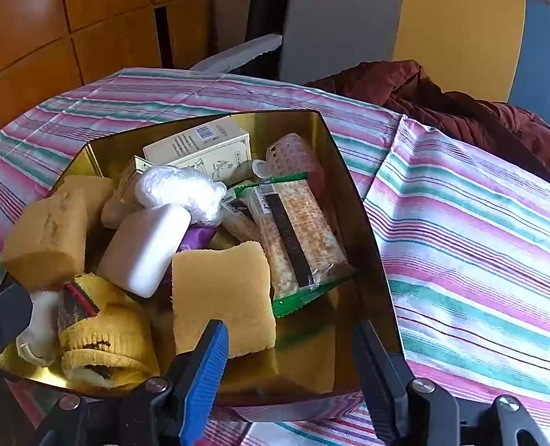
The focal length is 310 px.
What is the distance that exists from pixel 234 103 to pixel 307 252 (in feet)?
1.13

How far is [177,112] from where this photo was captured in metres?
0.45

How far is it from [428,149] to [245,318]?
1.101 feet

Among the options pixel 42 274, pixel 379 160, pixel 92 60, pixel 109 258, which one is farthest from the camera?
pixel 92 60

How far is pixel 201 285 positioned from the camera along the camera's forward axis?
0.16 meters

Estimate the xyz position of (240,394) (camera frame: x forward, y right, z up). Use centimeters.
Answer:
(16.8, -2.3, -10.7)

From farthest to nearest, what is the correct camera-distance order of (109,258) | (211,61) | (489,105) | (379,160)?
(211,61) > (489,105) > (379,160) > (109,258)

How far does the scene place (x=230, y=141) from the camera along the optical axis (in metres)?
0.27

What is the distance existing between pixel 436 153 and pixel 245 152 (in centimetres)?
24.7

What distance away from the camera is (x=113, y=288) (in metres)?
0.17

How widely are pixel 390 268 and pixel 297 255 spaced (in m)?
0.09

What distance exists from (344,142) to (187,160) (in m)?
0.19

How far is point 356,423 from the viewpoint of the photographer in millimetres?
149

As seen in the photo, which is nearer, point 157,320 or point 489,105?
point 157,320

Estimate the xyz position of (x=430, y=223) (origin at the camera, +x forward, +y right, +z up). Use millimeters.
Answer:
(261, 146, 1)

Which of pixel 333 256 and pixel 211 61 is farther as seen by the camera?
pixel 211 61

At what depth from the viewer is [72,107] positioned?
0.55m

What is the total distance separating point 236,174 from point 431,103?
0.43 metres

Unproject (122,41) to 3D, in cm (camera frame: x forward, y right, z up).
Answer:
(84.7, -54.5, 65.8)

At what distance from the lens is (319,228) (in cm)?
20.3

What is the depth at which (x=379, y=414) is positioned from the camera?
0.07 metres

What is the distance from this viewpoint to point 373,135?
37.1cm

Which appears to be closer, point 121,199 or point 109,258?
point 109,258
